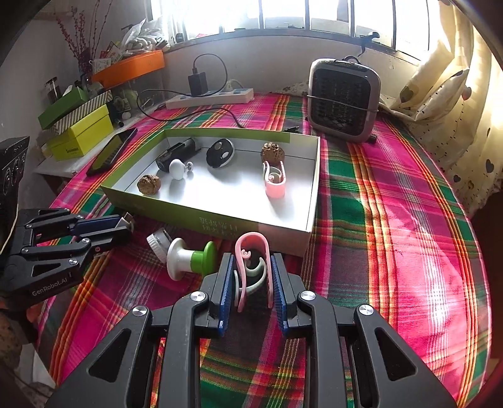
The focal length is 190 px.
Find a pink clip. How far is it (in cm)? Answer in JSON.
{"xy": [275, 177], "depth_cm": 20.2}
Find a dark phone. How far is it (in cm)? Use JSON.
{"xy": [107, 158], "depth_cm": 29.7}
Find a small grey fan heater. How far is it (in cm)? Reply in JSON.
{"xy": [345, 89], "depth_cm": 22.2}
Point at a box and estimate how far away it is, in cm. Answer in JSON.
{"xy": [224, 201], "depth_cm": 20.0}
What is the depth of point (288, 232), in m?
0.133
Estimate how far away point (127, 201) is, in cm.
18.3
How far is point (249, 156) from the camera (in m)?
0.253
